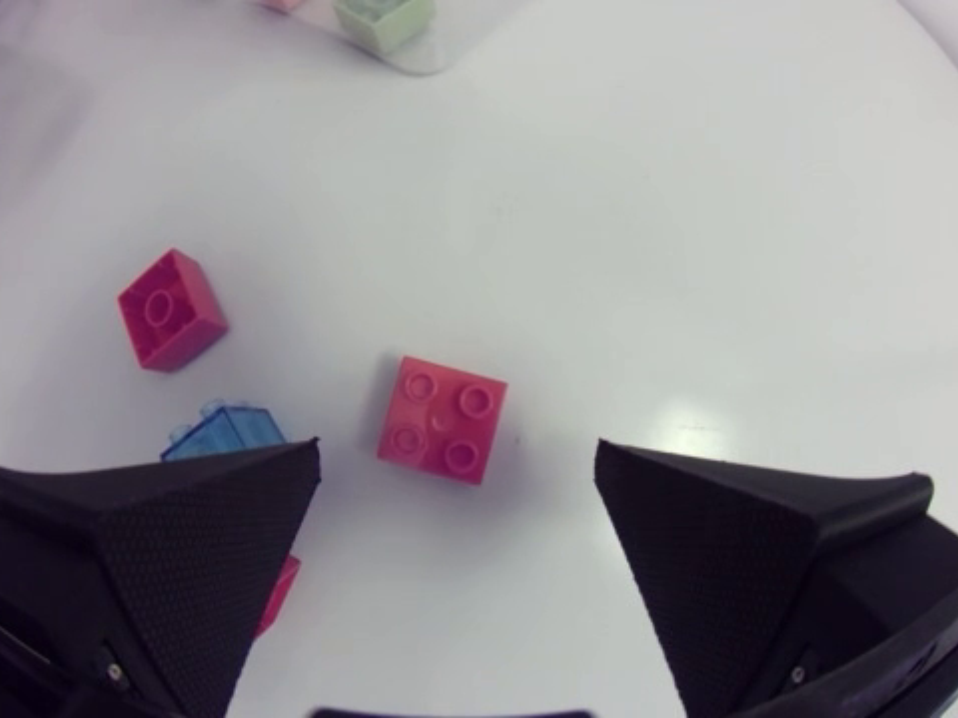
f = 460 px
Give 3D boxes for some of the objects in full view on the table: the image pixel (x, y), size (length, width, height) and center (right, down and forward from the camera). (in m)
- red toy brick: [172, 312]; [0.040, 0.040, 0.023]; [-0.111, -0.015, 0.138] m

